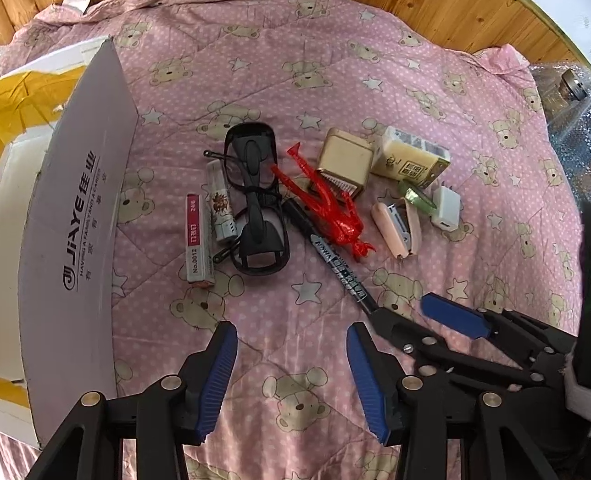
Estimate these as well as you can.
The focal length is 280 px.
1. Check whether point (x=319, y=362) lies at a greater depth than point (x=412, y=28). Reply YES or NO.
NO
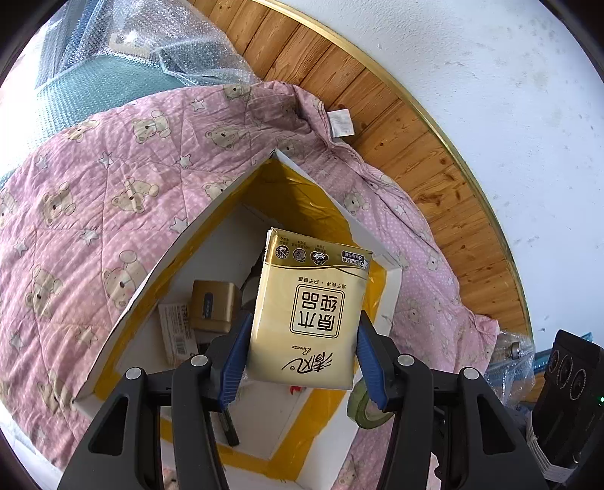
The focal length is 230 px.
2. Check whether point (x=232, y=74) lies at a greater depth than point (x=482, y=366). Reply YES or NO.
NO
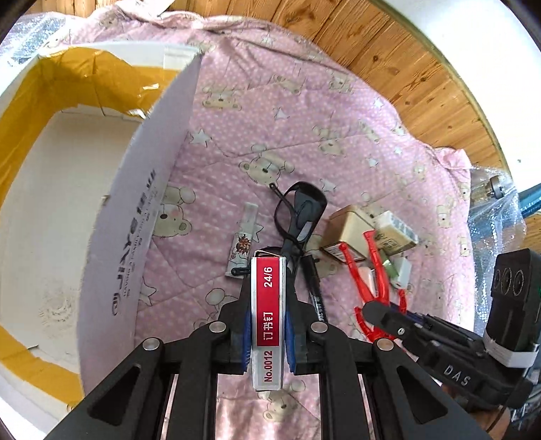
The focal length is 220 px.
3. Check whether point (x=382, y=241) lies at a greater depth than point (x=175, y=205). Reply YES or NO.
YES
